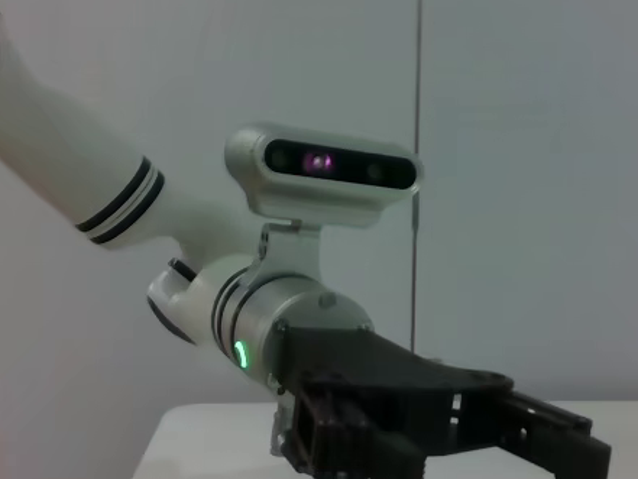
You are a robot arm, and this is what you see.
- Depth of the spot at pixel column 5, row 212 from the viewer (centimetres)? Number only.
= 78.5
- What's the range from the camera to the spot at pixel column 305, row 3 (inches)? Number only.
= 29.3
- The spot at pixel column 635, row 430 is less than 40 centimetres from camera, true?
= No
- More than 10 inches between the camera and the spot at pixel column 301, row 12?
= Yes
